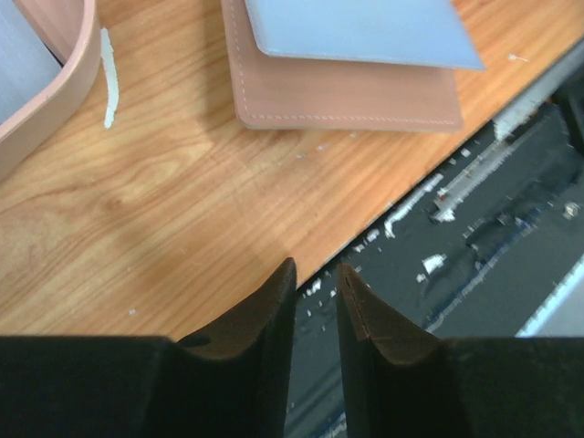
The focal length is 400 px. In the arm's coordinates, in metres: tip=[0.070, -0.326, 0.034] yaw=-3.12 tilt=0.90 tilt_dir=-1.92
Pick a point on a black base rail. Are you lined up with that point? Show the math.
Black base rail: pixel (490, 228)
Spot straight below the gripper: (290, 261)
Offset right in the picture ≈ 0.121 m
Offset up in the picture ≈ 0.013 m
Picture right, in the arm's axes = (cos(yaw), sin(yaw)) = (cos(-3.12), sin(-3.12)) = (-1.000, -0.022)
Picture up, in the arm's axes = (-sin(yaw), cos(yaw)) = (0.022, -1.000)
Move = offset right * picture right + offset up * picture up = 0.121 * (-1.000, -0.022) + 0.013 * (0.022, -1.000) = (-0.121, -0.016) m
New position = tip + move = (0.070, -0.326) + (-0.121, -0.016) = (-0.051, -0.342) m
Distance to move = sqrt((-0.121)^2 + (-0.016)^2) = 0.122 m
Lined up (within 0.02 m)? 0.122 >= 0.02, so no
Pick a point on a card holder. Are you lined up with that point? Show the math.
Card holder: pixel (349, 91)
Spot straight below the gripper: (290, 261)
Offset right in the picture ≈ 0.015 m
Offset up in the picture ≈ 0.070 m
Picture right, in the arm's axes = (cos(yaw), sin(yaw)) = (cos(-3.12), sin(-3.12)) = (-1.000, -0.022)
Picture up, in the arm's axes = (-sin(yaw), cos(yaw)) = (0.022, -1.000)
Move = offset right * picture right + offset up * picture up = 0.015 * (-1.000, -0.022) + 0.070 * (0.022, -1.000) = (-0.013, -0.070) m
New position = tip + move = (0.070, -0.326) + (-0.013, -0.070) = (0.057, -0.396) m
Distance to move = sqrt((-0.013)^2 + (-0.070)^2) = 0.071 m
Lined up (within 0.02 m)? 0.071 >= 0.02, so no
